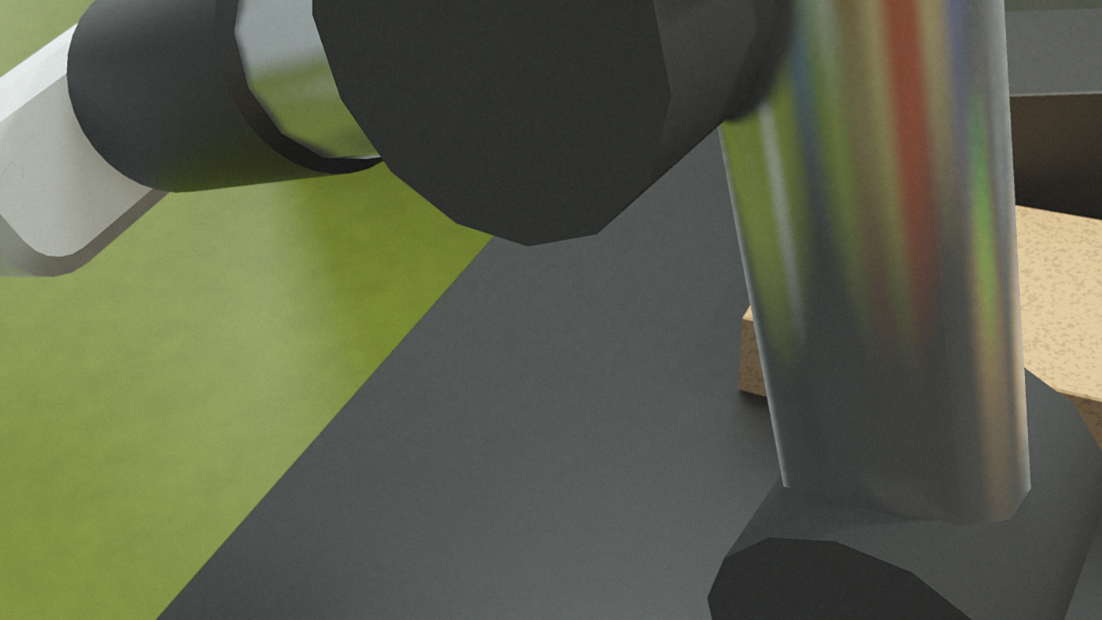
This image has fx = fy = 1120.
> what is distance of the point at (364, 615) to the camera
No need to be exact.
Close to 0.37 meters.
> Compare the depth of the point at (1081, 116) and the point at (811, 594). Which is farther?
the point at (1081, 116)
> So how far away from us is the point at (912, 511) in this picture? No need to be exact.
Looks like 0.20 meters.
